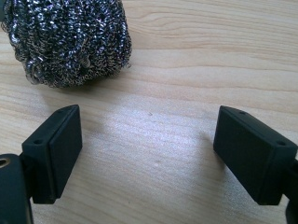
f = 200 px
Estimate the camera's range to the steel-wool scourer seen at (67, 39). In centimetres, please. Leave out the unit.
8.2
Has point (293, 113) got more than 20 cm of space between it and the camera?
no
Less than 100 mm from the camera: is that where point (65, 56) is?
yes
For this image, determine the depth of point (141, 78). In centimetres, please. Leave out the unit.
12.6
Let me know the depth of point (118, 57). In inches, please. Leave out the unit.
4.1
